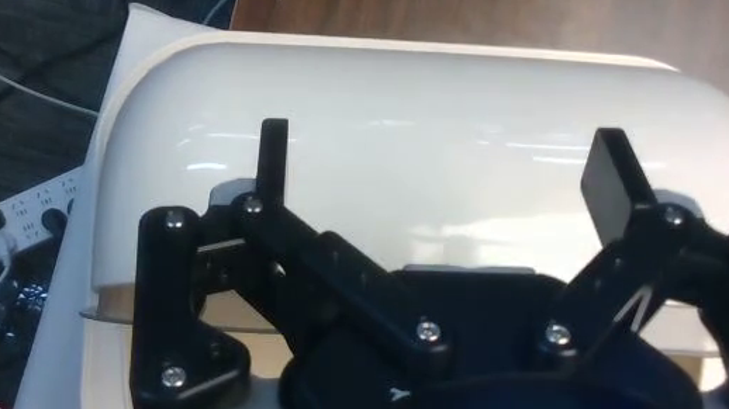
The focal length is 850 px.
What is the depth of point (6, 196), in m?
1.413
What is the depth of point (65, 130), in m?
1.421
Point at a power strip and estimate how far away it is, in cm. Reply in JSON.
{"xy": [24, 208], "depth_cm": 137.7}
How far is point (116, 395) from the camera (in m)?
0.447
